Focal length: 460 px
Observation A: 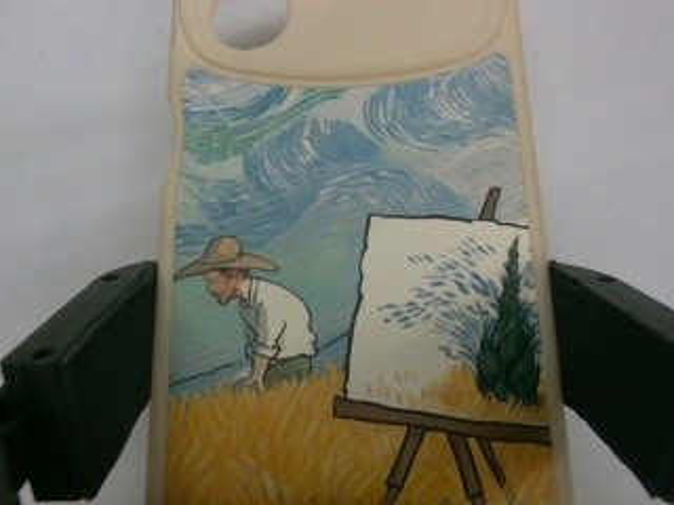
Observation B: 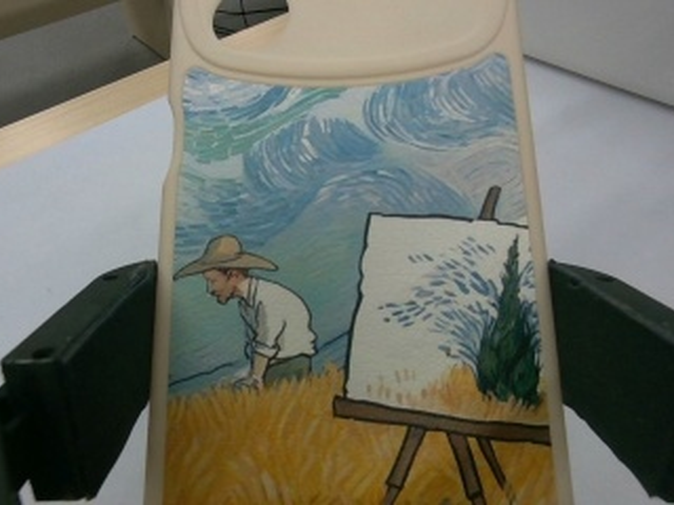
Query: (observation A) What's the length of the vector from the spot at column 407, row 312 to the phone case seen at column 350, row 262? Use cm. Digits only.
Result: 1.4
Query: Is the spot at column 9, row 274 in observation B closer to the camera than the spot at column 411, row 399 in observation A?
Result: Nope
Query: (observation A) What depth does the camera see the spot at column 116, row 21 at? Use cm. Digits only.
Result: 15.1
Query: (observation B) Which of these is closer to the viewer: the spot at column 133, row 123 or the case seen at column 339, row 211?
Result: case seen at column 339, row 211
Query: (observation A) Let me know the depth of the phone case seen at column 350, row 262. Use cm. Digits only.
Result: 8.4
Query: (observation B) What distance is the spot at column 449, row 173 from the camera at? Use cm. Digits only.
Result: 8.8
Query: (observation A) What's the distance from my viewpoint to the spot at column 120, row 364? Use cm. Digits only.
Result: 7.2
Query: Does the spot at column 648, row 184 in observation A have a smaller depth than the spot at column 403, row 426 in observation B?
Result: Nope
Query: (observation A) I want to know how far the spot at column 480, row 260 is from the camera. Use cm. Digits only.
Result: 8.5
